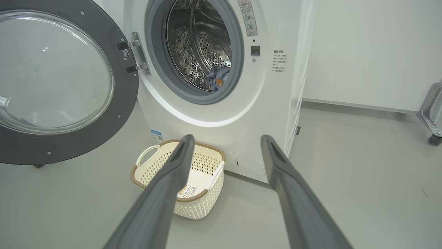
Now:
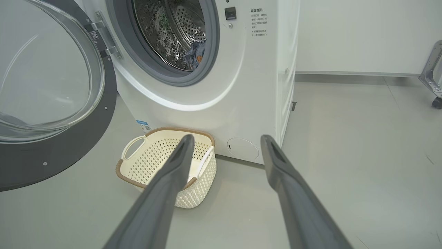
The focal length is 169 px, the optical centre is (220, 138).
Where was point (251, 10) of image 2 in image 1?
[274, 51]
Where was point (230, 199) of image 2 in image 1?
[235, 214]
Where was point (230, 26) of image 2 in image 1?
[254, 60]
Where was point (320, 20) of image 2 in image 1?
[328, 56]
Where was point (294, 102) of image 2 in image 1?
[298, 127]
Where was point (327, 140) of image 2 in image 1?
[329, 166]
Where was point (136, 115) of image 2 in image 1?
[151, 125]
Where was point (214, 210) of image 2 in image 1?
[219, 224]
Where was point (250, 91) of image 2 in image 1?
[265, 116]
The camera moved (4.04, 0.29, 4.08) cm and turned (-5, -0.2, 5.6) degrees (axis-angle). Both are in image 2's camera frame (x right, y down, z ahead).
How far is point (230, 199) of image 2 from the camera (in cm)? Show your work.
Same point in image 1: (235, 214)
Lens distortion: small
Without the rotation = (235, 214) rotated by (5, 0.2, -5.6) degrees = (241, 195)
Shift in x = 241 - 230 = 11 px
Pixels from centre = 241 - 220 = 21 px
Depth = (focal length · move right - pixels from centre · move ahead) / shift = (169 · 4.04 - 21 · 4.08) / 11 = (682.76 - 85.68) / 11 = 597.08 / 11 = 54.3 cm
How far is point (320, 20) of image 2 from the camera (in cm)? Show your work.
Same point in image 1: (328, 56)
Lens distortion: small
Without the rotation = (328, 56) rotated by (5, 0.2, -5.6) degrees = (325, 26)
Shift in y = 26 - 20 = 6 px, too small to triangulate
Depth ≈ 75.9 cm
